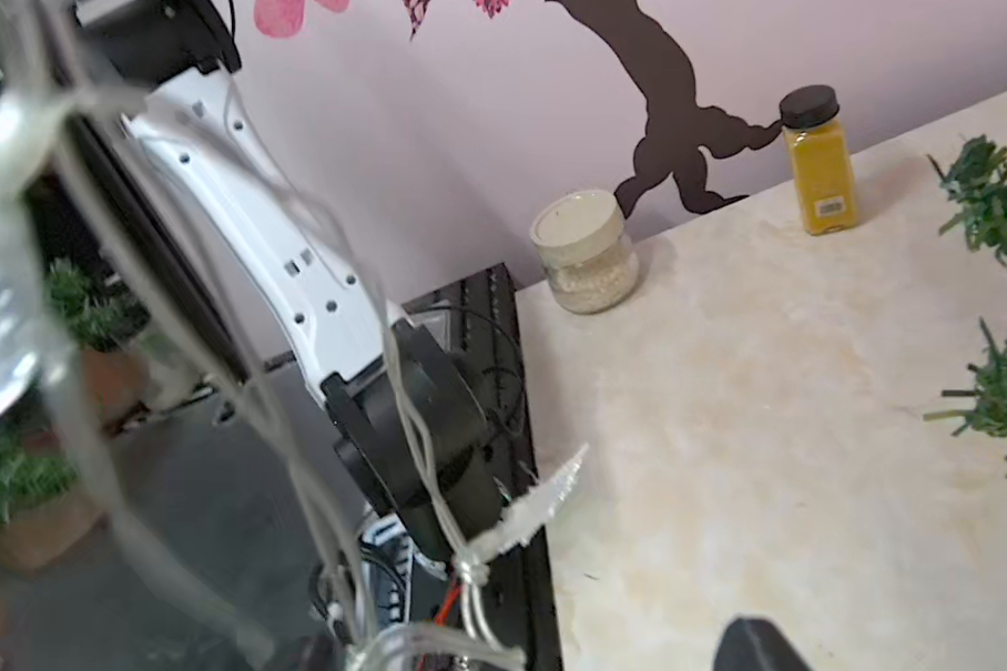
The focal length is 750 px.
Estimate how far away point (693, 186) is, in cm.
76.3
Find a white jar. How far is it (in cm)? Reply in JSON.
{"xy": [589, 255], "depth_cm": 62.1}
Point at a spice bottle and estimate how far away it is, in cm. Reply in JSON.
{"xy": [817, 149], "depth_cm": 57.8}
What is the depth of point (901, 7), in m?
0.697
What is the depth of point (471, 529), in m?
0.413
